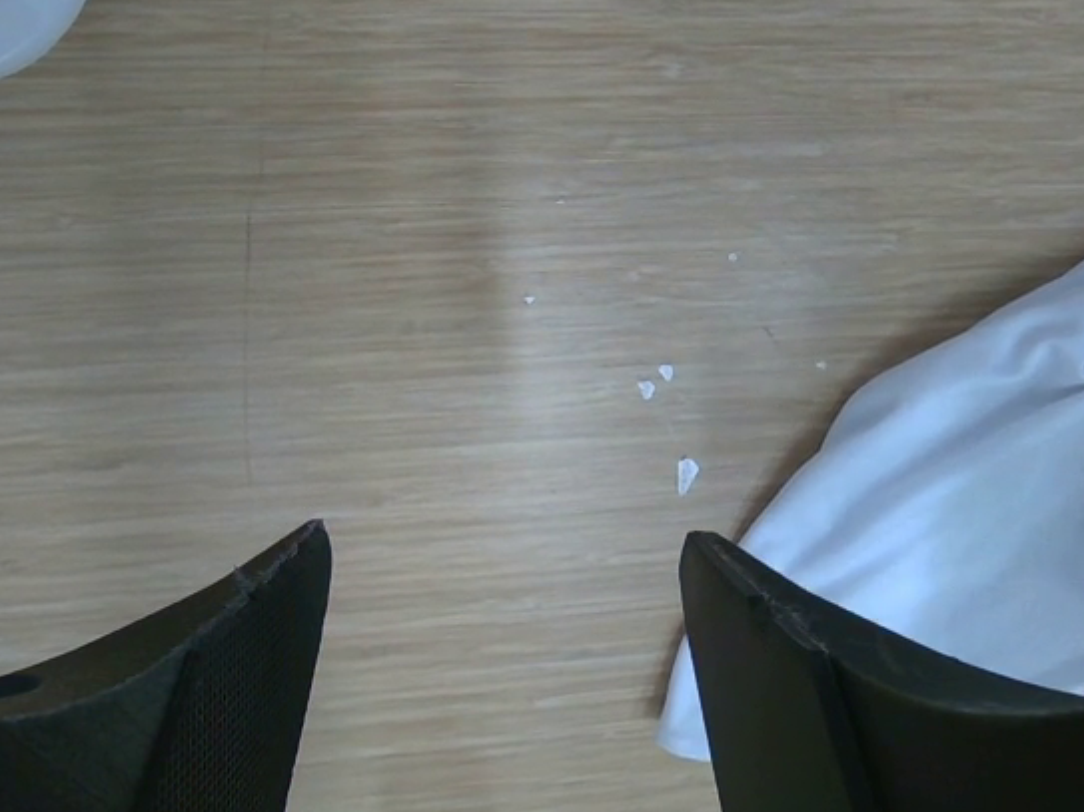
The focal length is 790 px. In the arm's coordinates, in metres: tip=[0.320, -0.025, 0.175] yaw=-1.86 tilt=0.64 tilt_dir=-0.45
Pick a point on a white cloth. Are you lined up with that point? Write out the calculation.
White cloth: pixel (977, 507)
Where the gripper would land if lowered vertically: (467, 390)
Gap right in the picture ≈ 0.220 m
Gap up in the picture ≈ -0.055 m
Picture right, in the arm's axes = (cos(yaw), sin(yaw)) = (cos(-1.86), sin(-1.86)) = (-0.285, -0.958)
Picture up, in the arm's axes = (-sin(yaw), cos(yaw)) = (0.958, -0.285)
Move = gap right * picture right + gap up * picture up = 0.220 * (-0.285, -0.958) + (-0.055) * (0.958, -0.285) = (-0.115, -0.195) m
Goal = tip + move = (0.320, -0.025) + (-0.115, -0.195) = (0.205, -0.220) m
Length of the move = sqrt((-0.115)^2 + (-0.195)^2) = 0.226 m
Lined up (within 0.02 m)? 0.226 >= 0.02, so no
